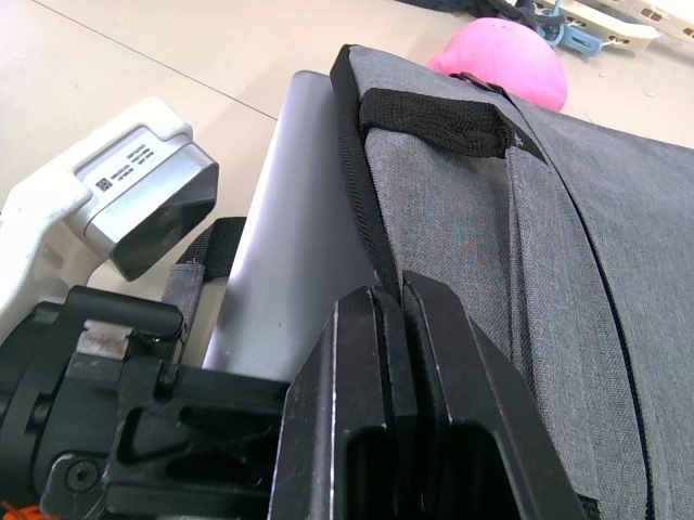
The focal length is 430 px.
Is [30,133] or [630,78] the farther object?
[630,78]

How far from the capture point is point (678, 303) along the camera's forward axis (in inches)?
5.37

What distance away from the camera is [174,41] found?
32.3 centimetres

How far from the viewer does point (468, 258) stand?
112 mm

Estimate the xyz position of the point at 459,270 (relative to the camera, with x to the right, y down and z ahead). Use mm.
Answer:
(28, 3, 108)

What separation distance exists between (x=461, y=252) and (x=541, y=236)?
1.00 inches

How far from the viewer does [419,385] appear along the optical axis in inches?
2.51

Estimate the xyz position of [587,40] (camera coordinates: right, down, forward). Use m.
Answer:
(0.238, -0.215, 0.417)

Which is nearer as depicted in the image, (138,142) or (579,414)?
(579,414)

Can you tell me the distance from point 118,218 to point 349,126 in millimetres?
70

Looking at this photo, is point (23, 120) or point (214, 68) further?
point (214, 68)

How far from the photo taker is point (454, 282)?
0.104 meters

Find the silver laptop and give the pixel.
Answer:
(284,234)

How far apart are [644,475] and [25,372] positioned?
0.135 meters

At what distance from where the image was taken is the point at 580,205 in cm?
13.7

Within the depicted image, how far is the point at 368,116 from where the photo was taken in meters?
0.127

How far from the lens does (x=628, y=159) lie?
0.652 ft

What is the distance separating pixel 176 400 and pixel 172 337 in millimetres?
21
